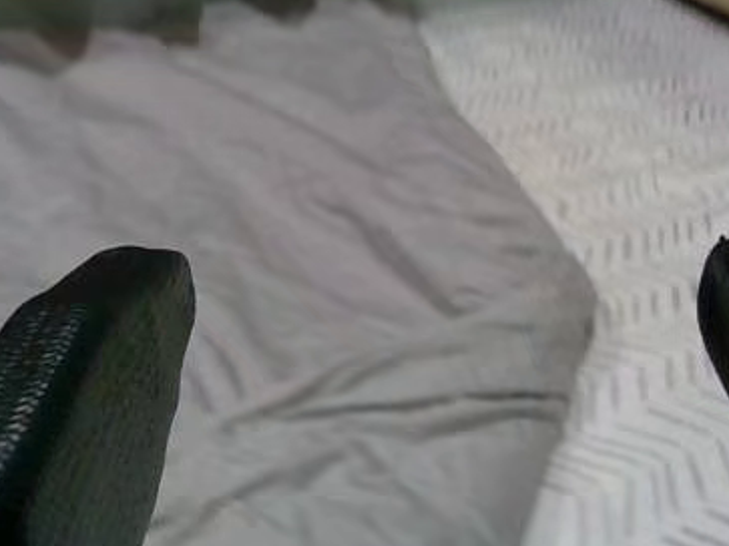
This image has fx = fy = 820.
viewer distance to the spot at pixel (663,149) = 752 mm
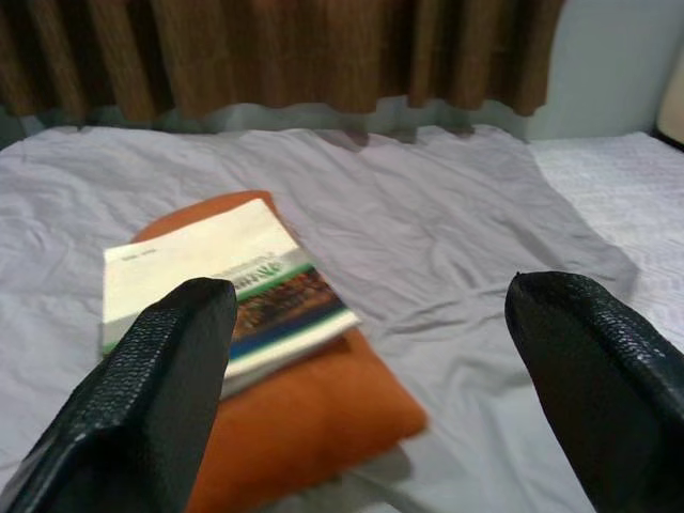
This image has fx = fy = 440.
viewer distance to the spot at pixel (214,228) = 516 mm
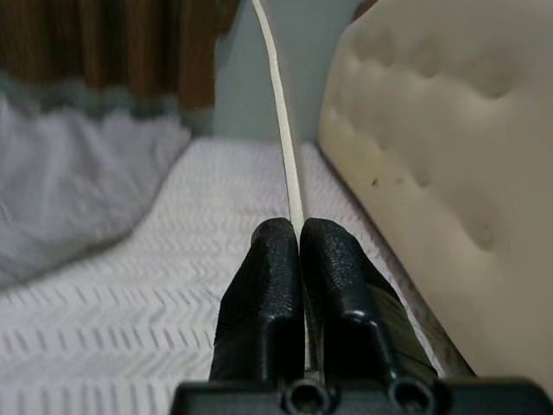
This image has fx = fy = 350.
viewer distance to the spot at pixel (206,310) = 452 mm
